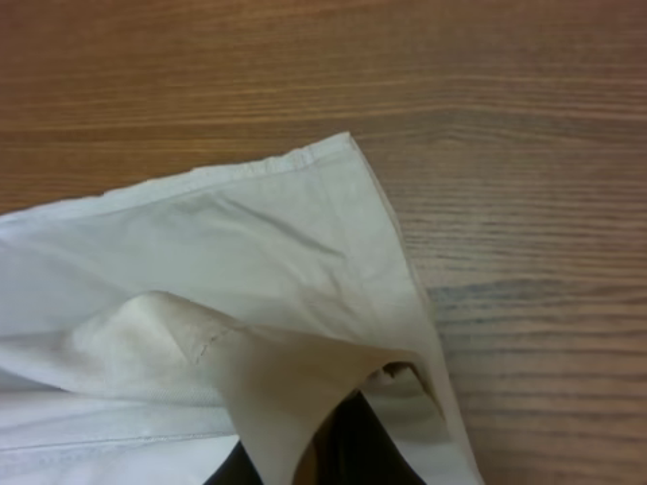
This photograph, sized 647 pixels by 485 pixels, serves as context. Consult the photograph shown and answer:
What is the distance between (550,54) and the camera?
10.31 inches

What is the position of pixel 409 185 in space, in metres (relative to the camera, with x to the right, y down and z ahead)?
(0.050, -0.034, 0.258)

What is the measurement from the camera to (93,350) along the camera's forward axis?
0.258 metres

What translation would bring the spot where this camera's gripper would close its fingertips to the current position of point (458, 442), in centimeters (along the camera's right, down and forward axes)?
(7.0, 6.7, 12.6)

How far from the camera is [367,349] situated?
0.752 ft

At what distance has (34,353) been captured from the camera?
0.269 meters

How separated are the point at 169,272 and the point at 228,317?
0.051 metres

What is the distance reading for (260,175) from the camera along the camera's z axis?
0.908 feet

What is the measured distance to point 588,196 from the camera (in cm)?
23.9

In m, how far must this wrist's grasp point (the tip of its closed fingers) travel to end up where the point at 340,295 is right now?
0.156

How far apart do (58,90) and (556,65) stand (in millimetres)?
344

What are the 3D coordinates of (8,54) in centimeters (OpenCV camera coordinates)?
(-25.3, -15.1, 34.3)

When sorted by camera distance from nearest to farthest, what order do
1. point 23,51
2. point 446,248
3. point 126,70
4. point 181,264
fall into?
point 446,248
point 181,264
point 126,70
point 23,51

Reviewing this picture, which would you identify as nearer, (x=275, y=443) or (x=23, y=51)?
(x=275, y=443)

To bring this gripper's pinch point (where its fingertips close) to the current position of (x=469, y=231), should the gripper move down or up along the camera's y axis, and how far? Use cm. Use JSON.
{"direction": "up", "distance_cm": 4.1}

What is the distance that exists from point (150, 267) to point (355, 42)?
0.649 ft

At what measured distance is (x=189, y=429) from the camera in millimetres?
238

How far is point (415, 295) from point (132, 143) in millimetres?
216

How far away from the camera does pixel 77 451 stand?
24.8cm

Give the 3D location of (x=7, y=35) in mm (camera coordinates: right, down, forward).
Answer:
(-258, -169, 347)

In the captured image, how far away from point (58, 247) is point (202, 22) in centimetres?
18.9

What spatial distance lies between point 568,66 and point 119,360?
1.033 ft

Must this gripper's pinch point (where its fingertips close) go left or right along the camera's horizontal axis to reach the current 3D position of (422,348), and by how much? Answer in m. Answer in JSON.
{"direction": "right", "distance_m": 0.055}

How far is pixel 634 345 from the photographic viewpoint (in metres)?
0.218

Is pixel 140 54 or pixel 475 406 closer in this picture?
pixel 475 406

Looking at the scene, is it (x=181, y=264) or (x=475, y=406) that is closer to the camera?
(x=475, y=406)

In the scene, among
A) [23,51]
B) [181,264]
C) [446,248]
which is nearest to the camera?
[446,248]
